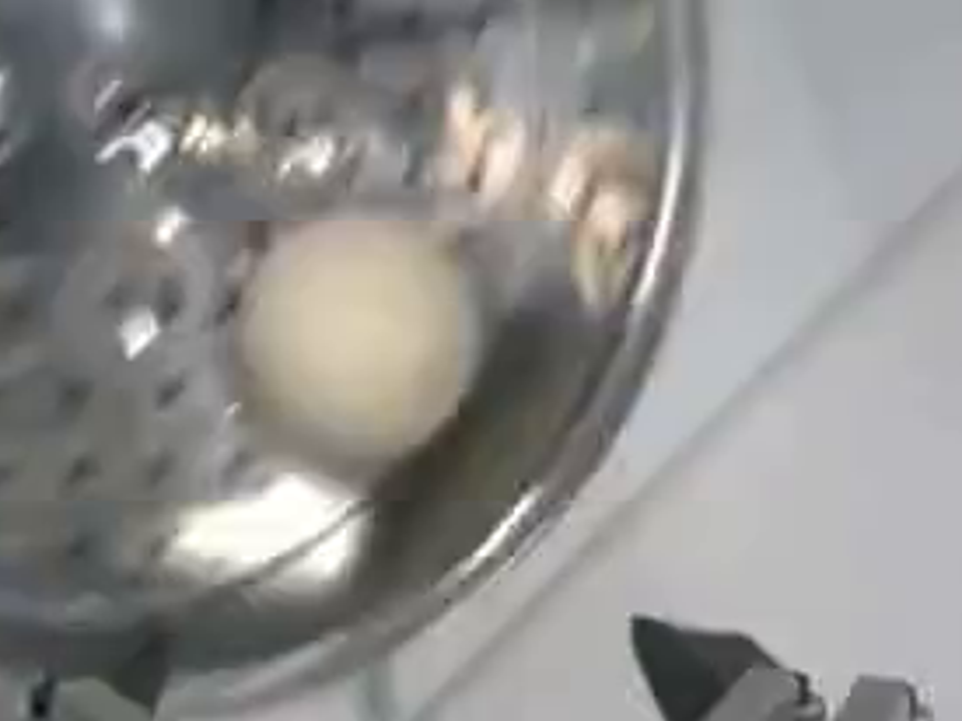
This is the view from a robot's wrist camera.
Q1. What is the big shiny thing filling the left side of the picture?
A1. a metal colander or strainer bowl

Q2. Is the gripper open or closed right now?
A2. open

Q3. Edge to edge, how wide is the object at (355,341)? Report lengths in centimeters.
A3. Approximately 7.0 centimeters

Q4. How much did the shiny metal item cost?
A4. I can't tell its price from the photo.

